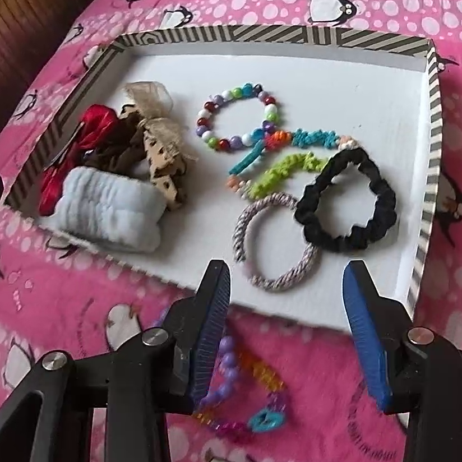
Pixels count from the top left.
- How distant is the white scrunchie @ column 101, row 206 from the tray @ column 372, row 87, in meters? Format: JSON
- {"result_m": 0.223}
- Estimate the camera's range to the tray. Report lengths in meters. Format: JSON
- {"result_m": 0.267}
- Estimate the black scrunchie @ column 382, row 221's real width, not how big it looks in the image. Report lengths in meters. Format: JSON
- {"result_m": 0.059}
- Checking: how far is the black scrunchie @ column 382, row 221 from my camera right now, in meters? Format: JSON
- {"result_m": 0.193}
